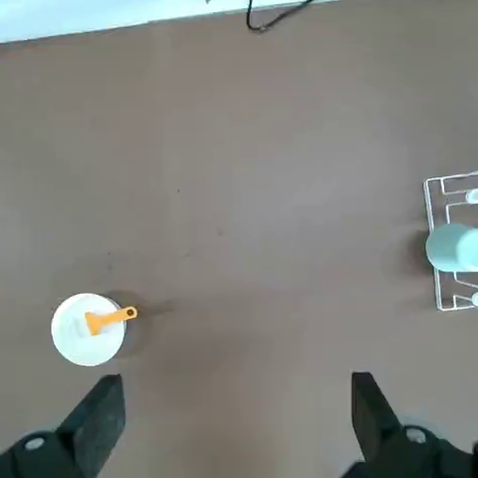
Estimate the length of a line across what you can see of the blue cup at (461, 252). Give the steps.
True span: about 6.9 cm
Opposite edges: (461, 224), (461, 271)
Span in pixels = 271 - 224 = 47 px
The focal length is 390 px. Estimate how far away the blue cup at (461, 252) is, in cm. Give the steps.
Distance = focal length * true span / span in pixels = 390 * 6.9 / 47 = 57.3 cm
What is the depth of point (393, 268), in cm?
67.0
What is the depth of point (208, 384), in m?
0.678
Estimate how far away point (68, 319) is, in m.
0.647
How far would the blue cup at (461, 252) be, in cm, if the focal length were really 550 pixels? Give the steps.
Distance = focal length * true span / span in pixels = 550 * 6.9 / 47 = 80.7 cm
